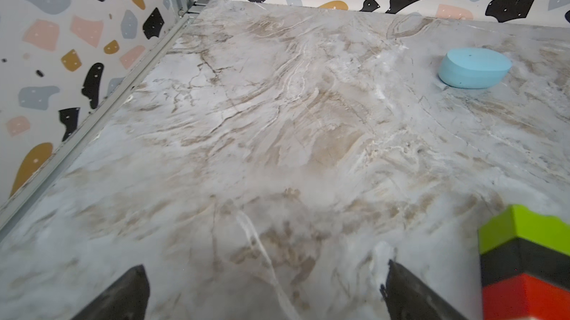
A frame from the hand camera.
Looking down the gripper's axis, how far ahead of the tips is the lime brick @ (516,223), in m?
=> 0.042
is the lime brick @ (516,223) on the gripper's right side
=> yes
